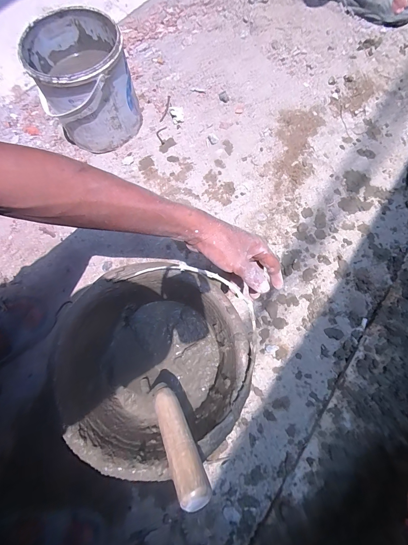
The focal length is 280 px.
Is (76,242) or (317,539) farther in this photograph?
(76,242)

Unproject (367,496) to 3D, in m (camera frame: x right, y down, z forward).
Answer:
(0.242, 0.327, 0.449)

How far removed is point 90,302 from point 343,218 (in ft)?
1.655

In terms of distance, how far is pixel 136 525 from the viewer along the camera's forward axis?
0.470m

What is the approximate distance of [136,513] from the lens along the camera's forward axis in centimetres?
47.4

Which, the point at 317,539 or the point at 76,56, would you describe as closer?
the point at 317,539

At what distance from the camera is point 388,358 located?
0.504 m

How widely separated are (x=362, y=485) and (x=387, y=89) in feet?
2.673

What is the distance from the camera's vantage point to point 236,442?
0.497m

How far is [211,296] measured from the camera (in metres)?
0.382

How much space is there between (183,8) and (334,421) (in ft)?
3.452

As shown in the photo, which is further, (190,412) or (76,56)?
(76,56)

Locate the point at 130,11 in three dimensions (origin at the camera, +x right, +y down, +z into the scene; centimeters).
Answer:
(-21.1, -74.8, 75.5)

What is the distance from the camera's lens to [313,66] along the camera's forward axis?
669 millimetres

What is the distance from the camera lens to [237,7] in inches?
28.00

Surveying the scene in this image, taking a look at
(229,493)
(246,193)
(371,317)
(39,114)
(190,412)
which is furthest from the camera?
(39,114)

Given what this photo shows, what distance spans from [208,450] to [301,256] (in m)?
0.376

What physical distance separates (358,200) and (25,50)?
691mm

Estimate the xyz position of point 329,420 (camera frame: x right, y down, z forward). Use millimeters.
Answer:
(206, 239, 489)

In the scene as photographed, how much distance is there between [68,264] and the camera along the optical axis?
0.575 metres

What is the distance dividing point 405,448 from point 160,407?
0.378m

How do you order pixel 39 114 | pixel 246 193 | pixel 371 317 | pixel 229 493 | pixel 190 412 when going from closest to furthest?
1. pixel 190 412
2. pixel 229 493
3. pixel 371 317
4. pixel 246 193
5. pixel 39 114

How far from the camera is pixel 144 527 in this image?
0.472 meters
